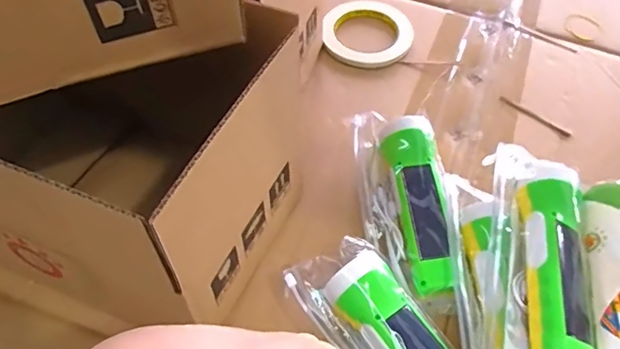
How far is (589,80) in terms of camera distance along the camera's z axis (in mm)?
598

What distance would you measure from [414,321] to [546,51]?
1.346ft

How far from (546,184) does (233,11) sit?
28.1 centimetres

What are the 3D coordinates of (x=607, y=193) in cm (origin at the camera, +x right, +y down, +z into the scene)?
(24.7, 1.6, 41.3)

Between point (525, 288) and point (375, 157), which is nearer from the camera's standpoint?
point (525, 288)

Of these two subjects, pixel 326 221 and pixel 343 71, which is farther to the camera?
pixel 343 71

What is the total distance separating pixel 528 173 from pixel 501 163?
25 millimetres

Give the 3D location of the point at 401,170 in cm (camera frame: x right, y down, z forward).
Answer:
(8.5, -0.3, 47.2)

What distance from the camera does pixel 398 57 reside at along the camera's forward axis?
618 millimetres

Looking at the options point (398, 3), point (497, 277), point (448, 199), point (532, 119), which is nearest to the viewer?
point (497, 277)

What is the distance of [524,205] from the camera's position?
41.6 cm

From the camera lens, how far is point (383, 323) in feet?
1.260

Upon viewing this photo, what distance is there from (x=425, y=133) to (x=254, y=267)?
0.197 metres

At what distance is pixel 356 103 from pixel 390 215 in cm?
15.4

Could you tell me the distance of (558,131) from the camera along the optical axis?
55.2 centimetres

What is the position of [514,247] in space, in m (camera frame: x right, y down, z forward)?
(0.160, 0.057, 0.396)

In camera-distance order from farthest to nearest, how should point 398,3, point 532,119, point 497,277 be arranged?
point 398,3, point 532,119, point 497,277

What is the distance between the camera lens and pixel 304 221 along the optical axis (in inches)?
19.53

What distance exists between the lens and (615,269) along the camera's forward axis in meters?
0.375

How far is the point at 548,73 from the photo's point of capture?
0.600 metres

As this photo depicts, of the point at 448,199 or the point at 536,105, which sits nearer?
the point at 448,199

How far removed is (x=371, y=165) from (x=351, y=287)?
14.4 cm

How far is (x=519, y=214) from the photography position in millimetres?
413
